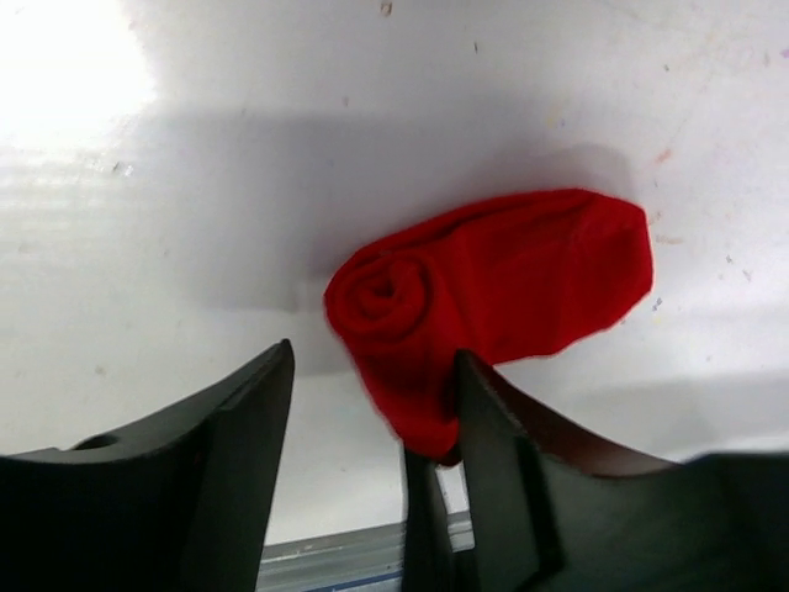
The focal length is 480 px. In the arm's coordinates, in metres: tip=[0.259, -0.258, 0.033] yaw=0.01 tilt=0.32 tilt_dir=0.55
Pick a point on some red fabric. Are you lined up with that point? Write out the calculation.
Red fabric: pixel (508, 278)
Where the gripper would land: (373, 356)
Gap right in the image: about 0.050 m
Gap up in the image: about 0.010 m
Image right, in the arm's axes = (cos(yaw), sin(yaw)) = (cos(0.01), sin(0.01)) = (1.000, 0.010)
Image up, in the arm's axes = (-sin(yaw), cos(yaw)) = (-0.010, 1.000)
Move = gap right * image right + gap up * image up = 0.050 * (1.000, 0.010) + 0.010 * (-0.010, 1.000) = (0.050, 0.011) m
New position = tip + move = (0.259, -0.258) + (0.050, 0.011) = (0.309, -0.247) m
Distance to move = sqrt(0.050^2 + 0.011^2) = 0.051 m
Lined up (within 0.02 m)? 0.051 >= 0.02, so no
